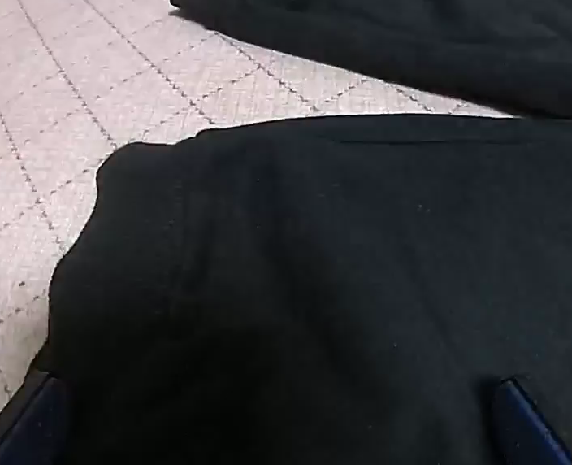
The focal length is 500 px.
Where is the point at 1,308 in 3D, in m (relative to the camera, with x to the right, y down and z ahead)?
(-0.095, 0.025, 0.147)

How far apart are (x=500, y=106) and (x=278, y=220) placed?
0.115 meters

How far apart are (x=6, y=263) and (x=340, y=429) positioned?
0.414 ft

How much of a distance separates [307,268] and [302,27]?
4.99 inches

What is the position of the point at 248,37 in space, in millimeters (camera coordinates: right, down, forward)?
(-18, -93, 228)

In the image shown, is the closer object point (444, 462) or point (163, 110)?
point (444, 462)

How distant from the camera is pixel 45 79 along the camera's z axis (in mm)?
224

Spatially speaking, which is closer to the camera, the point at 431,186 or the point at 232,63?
the point at 431,186

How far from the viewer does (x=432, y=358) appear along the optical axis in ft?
0.403

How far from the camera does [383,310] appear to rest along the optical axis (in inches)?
5.13

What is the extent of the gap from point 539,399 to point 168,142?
0.508 feet

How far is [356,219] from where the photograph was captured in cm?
15.0

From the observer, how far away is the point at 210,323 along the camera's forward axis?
0.131 m

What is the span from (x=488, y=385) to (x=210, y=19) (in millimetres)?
210

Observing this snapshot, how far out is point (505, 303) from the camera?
0.134 meters

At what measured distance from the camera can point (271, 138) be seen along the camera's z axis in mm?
174

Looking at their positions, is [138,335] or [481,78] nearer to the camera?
[138,335]

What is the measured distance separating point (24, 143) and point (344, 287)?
153 millimetres

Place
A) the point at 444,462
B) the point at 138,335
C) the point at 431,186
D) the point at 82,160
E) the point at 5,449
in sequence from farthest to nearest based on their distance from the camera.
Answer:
the point at 82,160
the point at 431,186
the point at 138,335
the point at 444,462
the point at 5,449

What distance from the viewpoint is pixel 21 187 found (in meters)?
0.179

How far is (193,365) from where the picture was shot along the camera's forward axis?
0.124 metres

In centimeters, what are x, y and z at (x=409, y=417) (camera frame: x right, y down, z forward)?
(3.0, 4.5, 11.4)

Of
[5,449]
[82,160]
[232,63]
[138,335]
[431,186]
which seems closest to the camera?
[5,449]
